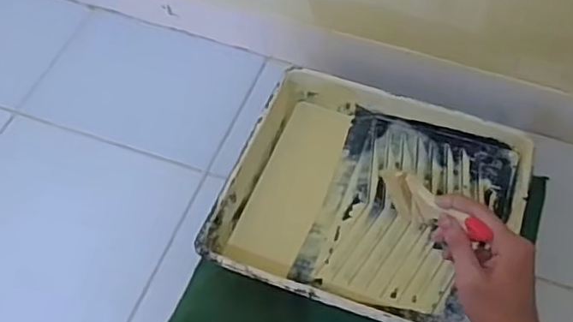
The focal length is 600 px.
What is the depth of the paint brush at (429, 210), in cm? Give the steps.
Edges: (383, 172), (489, 243)
Physical size across the line of sight ≈ 12.5 cm
Size in pixels = sqrt((489 - 383)^2 + (243 - 172)^2) = 128 px
Distance = focal length * physical size / size in pixels = 600 * 12.5 / 128 = 58.6 cm
